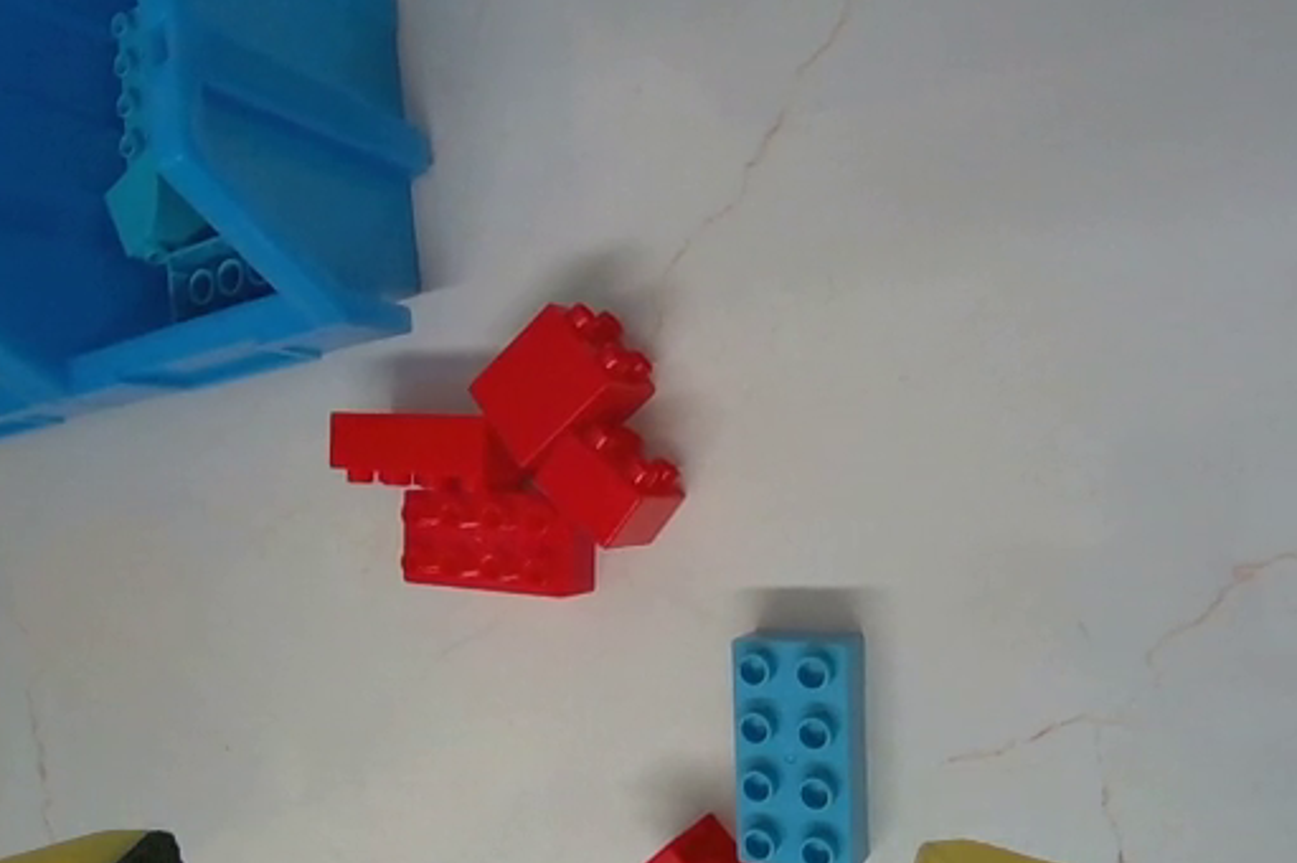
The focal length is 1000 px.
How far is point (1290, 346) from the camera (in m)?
0.222
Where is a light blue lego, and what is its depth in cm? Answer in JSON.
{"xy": [803, 750], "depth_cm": 26.6}
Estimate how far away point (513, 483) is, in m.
0.318
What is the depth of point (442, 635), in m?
0.353
